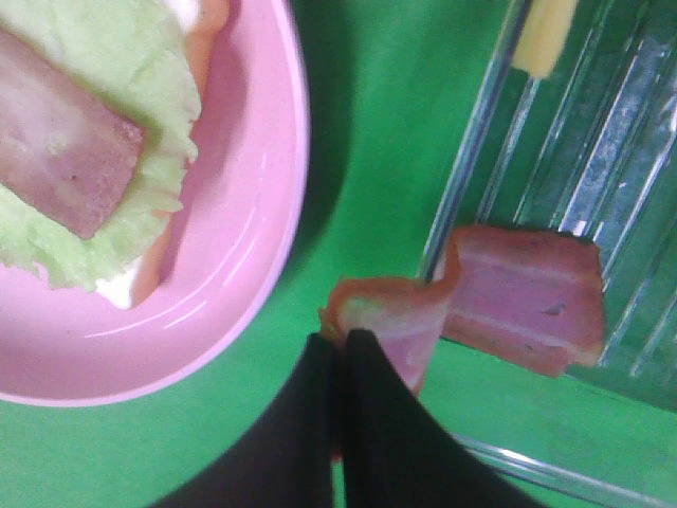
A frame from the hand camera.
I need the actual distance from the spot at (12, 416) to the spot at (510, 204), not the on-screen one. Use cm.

23.3 centimeters.

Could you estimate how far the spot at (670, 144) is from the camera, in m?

0.155 meters.

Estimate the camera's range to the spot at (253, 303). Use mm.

160 millimeters.

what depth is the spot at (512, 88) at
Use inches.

6.1 inches.

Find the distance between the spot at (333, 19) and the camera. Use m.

0.159 meters.

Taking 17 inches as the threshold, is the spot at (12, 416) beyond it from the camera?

No.

